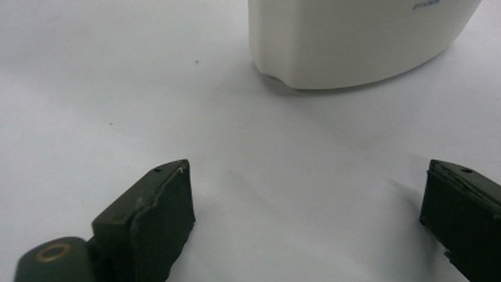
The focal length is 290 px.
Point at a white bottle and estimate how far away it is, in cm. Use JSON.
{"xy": [331, 43], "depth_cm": 10.2}
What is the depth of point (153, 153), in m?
0.11
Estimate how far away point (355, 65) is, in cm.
11.2
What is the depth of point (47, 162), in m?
0.11
